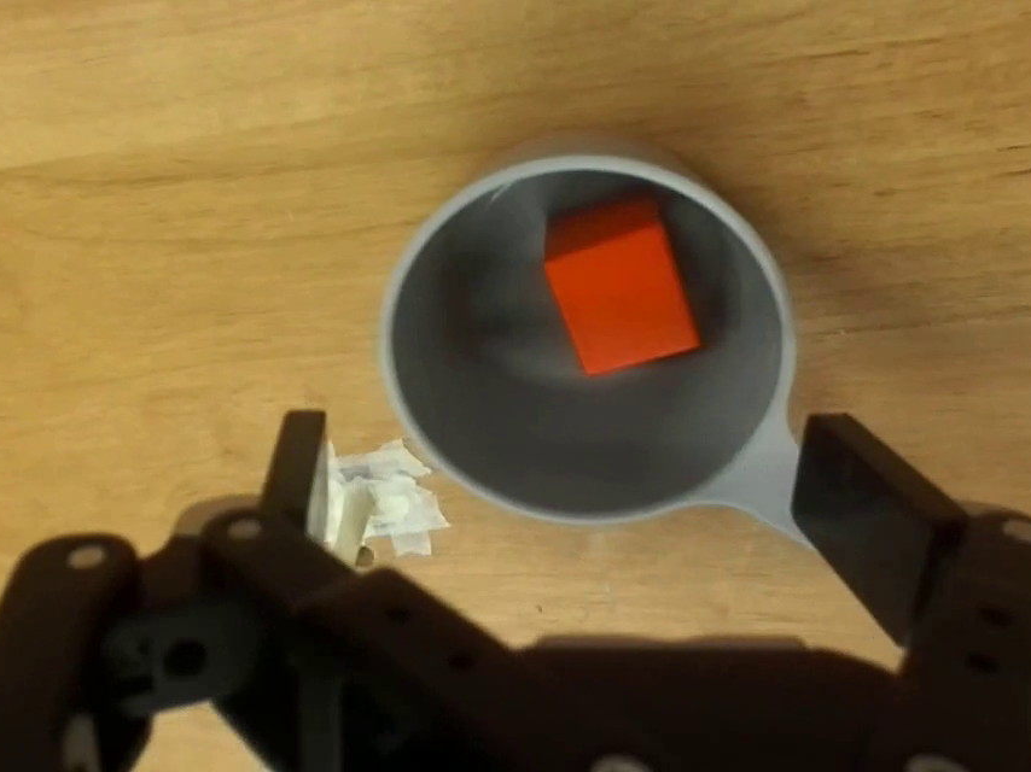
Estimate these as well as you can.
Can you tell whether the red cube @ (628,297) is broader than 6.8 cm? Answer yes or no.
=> No
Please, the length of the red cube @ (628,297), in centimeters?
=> 4.0 cm
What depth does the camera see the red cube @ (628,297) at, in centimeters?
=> 20.5 cm
